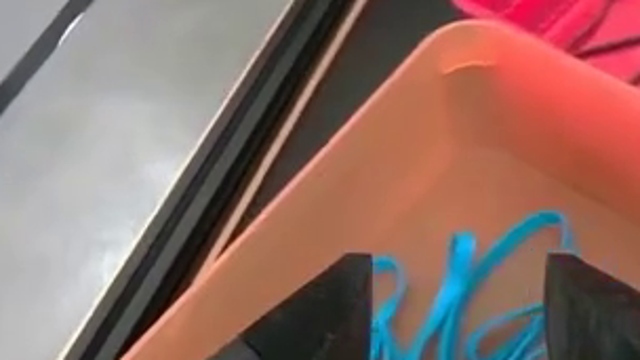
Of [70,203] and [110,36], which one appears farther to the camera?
[110,36]

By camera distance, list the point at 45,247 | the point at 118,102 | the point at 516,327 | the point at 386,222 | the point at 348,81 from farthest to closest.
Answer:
the point at 118,102
the point at 45,247
the point at 348,81
the point at 386,222
the point at 516,327

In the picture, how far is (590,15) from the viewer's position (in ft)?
0.992

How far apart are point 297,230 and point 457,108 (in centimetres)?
8.1

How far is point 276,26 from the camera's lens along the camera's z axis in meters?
0.344

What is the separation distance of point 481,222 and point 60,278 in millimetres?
1225

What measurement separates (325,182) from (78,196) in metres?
1.306

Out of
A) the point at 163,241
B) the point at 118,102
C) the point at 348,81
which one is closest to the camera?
the point at 163,241

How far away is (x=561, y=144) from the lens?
24.8 cm

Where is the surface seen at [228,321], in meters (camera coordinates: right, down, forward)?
(-0.029, 0.046, 0.227)

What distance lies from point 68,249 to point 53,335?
0.173m

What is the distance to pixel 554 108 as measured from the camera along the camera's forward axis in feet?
0.775

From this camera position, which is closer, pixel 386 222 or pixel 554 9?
pixel 386 222

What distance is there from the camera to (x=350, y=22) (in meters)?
0.345

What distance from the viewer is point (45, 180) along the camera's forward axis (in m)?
1.494

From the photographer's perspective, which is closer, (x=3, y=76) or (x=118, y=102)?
(x=118, y=102)

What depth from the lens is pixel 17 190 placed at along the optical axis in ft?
4.915

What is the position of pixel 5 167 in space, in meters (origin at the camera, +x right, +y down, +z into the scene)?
(-0.666, -0.029, 1.545)

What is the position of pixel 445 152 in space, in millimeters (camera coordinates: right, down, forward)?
(52, -11, 276)

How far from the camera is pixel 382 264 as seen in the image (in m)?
0.265

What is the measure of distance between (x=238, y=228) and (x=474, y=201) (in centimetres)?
10.2

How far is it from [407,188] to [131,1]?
1.599 meters

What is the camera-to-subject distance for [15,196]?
1.491 metres
